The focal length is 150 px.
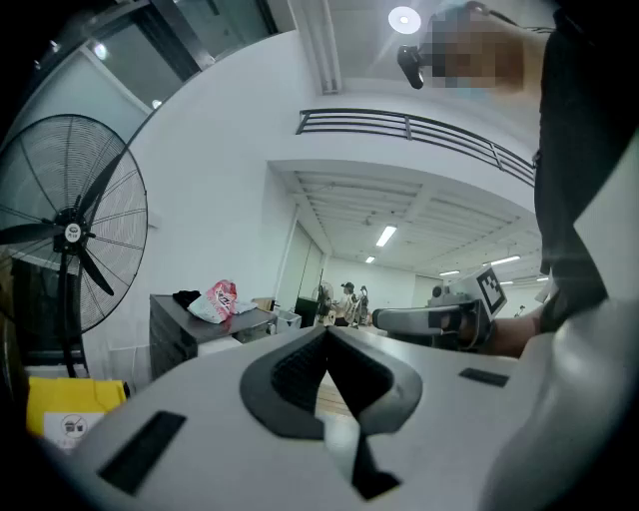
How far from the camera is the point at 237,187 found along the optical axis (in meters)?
1.288

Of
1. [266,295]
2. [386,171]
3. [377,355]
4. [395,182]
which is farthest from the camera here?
[266,295]

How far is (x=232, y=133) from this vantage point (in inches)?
39.63

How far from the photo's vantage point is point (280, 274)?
2509mm

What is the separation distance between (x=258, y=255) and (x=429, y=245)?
3912 millimetres

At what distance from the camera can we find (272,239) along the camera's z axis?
2145 mm

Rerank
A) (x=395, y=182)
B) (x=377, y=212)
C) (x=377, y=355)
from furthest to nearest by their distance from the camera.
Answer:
(x=377, y=212), (x=395, y=182), (x=377, y=355)

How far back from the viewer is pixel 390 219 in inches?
107.00

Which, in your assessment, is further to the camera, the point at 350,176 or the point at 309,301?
the point at 309,301

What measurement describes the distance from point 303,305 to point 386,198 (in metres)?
2.342

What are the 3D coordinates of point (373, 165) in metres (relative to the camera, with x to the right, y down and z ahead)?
(0.536, -0.916, 1.362)

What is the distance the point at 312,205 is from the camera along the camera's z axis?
9.901 feet

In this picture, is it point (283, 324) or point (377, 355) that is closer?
point (377, 355)

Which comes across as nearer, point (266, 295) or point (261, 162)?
point (261, 162)

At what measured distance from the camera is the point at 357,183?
80.79 inches

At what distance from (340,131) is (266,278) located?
238.5cm

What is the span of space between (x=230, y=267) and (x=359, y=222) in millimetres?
2733

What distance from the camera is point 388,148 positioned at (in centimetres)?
132.5

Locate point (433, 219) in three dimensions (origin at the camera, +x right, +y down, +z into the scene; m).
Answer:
(2.013, -0.634, 2.293)

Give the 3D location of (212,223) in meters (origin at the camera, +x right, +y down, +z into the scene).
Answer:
(-0.944, -0.271, 1.117)

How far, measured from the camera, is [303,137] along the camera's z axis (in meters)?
1.583

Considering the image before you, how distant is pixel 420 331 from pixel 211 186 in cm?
148.9

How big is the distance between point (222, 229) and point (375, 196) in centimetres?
214.4
